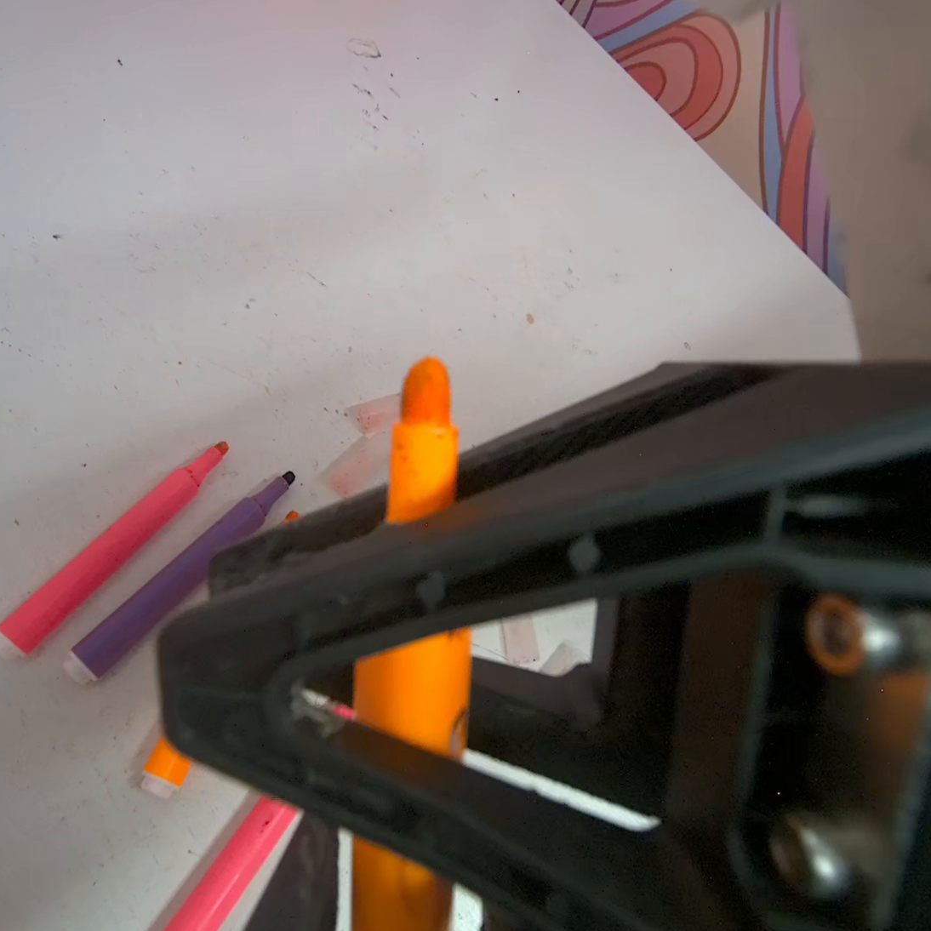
Q1. answer left or right: which way must the pink pen at column 105, row 551 move to be horizontally centred in the image? Return JSON.
A1. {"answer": "right"}

Q2. Assuming the camera doesn't move, which way should the purple pen at column 176, row 584 be pushed sideways so it sits in the horizontal centre of the image? Return JSON.
A2. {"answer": "right"}

Q3. Will moving the gripper forward by 85 millimetres undershoot the purple pen at column 176, row 584 at the fingertips? Return JSON.
A3. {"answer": true}

